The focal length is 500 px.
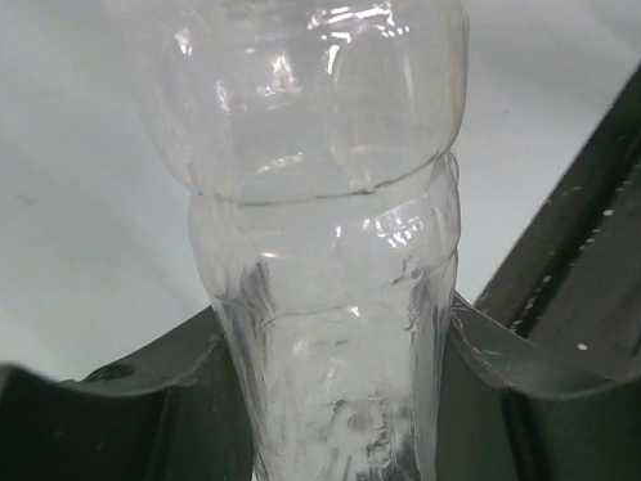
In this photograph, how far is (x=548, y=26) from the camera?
35.1 centimetres

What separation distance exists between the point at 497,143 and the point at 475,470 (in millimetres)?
280

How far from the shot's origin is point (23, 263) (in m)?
0.281

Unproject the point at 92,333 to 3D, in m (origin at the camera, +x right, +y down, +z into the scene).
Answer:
(-0.121, 0.049, 0.275)

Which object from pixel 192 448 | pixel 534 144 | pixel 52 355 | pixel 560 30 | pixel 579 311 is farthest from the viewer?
pixel 560 30

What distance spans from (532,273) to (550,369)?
0.248 m

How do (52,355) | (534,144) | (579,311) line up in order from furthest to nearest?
(534,144) > (579,311) > (52,355)

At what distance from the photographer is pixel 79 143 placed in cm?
30.0

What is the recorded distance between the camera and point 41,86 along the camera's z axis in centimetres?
30.6

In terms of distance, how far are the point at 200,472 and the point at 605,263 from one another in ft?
0.994

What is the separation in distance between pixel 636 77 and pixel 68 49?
0.391 meters

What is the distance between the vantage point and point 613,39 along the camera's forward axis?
1.161ft

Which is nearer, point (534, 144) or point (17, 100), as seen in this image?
point (17, 100)

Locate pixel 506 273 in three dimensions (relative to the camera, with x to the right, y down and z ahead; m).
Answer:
(0.115, 0.020, 0.303)

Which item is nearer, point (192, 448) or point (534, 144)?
point (192, 448)

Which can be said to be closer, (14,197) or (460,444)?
(460,444)

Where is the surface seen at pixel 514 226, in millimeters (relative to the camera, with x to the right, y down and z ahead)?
(123, -9, 311)

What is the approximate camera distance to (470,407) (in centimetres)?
8.2

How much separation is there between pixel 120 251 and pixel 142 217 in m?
0.022

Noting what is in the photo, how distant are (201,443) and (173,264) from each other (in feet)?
0.716

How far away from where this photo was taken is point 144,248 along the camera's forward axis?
11.34 inches

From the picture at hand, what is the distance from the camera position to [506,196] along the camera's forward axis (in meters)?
0.316

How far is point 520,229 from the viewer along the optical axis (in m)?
0.311
